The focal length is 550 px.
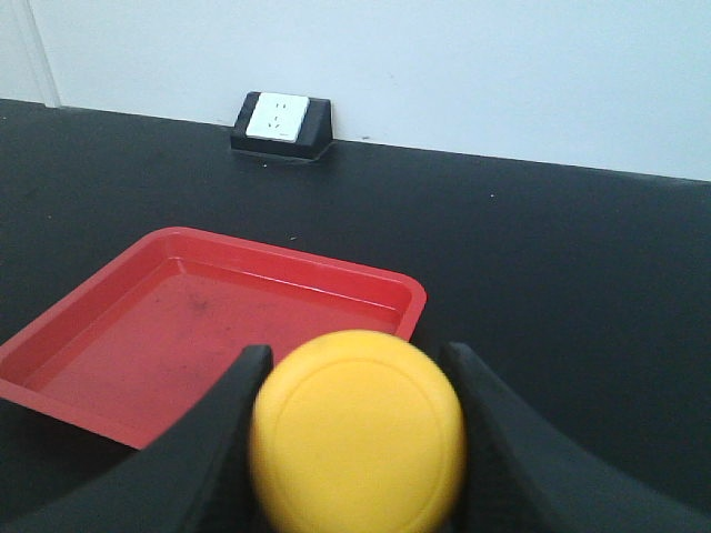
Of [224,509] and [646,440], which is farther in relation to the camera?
[646,440]

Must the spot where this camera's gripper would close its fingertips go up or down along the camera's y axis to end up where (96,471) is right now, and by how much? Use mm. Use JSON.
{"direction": "down", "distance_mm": 138}

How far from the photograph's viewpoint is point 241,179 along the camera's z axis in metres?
0.82

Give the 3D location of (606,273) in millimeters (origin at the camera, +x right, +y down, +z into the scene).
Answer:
(278, 28, 613)

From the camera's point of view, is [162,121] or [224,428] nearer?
[224,428]

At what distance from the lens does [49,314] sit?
1.702 ft

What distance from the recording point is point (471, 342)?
524mm

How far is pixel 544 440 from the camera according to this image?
0.08 metres

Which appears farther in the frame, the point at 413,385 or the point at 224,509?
the point at 413,385

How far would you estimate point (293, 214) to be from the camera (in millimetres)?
730

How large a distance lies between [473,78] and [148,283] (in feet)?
1.76

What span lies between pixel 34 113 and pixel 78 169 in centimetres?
31.1

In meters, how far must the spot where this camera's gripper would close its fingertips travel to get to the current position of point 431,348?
0.41

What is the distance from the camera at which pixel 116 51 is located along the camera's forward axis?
3.248 ft

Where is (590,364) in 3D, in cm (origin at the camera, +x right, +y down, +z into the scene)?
(21.3, 10.5, 50.0)

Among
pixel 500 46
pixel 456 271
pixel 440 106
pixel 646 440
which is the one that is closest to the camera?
pixel 646 440

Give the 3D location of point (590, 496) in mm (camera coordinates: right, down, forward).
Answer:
(28, 29, 66)

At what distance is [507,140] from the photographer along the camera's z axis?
84.9 cm

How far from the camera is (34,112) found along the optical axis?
107.1cm

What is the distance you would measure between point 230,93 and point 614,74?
1.990 ft

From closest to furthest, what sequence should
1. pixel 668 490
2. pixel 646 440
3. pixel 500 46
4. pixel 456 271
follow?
pixel 668 490 → pixel 646 440 → pixel 456 271 → pixel 500 46

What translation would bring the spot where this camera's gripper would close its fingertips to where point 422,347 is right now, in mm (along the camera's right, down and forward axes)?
(64, 63, 401)

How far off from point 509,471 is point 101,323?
549 millimetres

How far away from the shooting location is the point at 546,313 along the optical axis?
0.56 m

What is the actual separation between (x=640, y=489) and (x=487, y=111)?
0.82 meters

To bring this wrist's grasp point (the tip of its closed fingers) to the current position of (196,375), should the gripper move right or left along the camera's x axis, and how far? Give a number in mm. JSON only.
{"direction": "left", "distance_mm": 140}

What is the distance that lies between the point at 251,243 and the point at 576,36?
1.679ft
